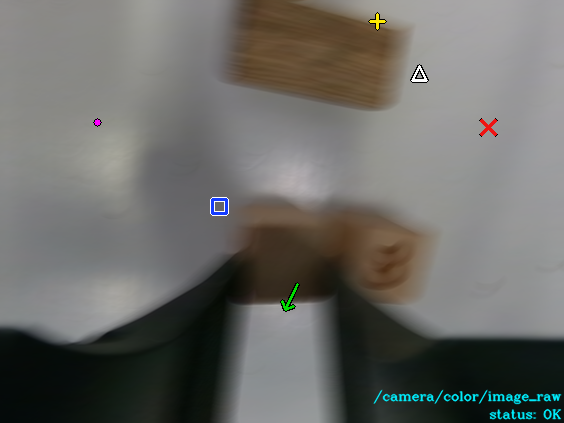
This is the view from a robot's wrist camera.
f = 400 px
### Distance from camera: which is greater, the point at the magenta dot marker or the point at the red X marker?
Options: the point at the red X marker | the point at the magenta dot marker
the point at the red X marker

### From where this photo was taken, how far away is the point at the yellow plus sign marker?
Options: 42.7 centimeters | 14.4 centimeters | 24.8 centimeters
14.4 centimeters

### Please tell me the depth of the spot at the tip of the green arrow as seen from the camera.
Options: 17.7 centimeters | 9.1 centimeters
17.7 centimeters

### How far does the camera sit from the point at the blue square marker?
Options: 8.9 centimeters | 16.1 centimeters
16.1 centimeters

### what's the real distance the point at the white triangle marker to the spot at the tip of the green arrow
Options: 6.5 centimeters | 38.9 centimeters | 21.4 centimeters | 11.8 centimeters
11.8 centimeters

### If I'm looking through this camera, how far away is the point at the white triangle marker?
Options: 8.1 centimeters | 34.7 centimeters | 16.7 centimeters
16.7 centimeters

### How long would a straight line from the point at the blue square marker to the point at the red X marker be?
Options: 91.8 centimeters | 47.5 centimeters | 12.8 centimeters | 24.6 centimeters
12.8 centimeters

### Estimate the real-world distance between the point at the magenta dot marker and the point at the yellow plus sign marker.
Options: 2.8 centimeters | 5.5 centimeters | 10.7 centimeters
10.7 centimeters

